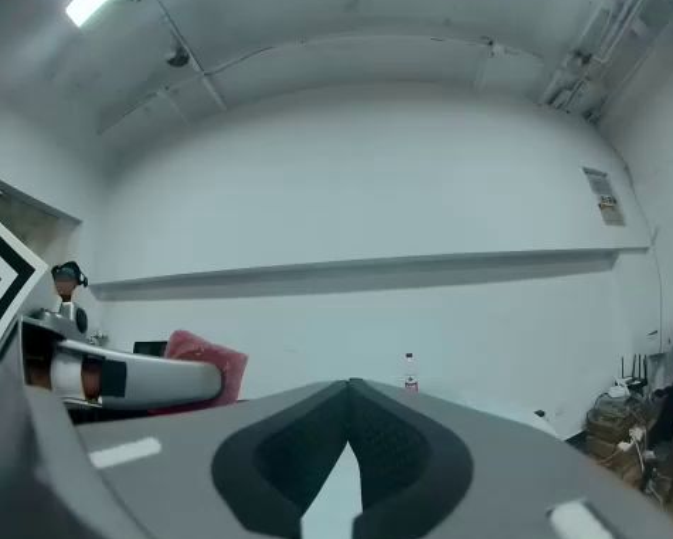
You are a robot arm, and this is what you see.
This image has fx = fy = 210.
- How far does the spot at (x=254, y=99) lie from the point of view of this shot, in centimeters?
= 166
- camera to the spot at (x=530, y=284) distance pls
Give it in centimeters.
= 112
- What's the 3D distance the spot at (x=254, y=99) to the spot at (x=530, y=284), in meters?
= 2.72
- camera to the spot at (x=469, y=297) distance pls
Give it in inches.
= 46
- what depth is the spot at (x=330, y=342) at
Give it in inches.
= 49
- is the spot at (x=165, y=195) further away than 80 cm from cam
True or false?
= True
